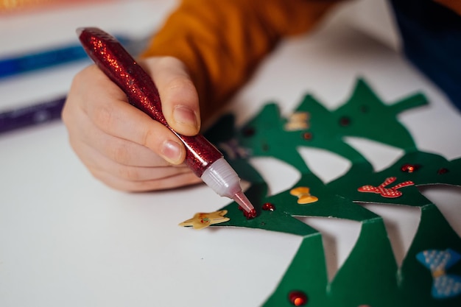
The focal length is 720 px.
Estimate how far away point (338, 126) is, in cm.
37.5
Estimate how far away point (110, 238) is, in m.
0.31
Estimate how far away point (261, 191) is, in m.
0.33
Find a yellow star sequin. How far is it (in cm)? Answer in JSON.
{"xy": [206, 219], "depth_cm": 30.6}
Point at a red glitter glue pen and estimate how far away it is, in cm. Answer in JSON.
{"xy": [152, 107], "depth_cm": 30.7}
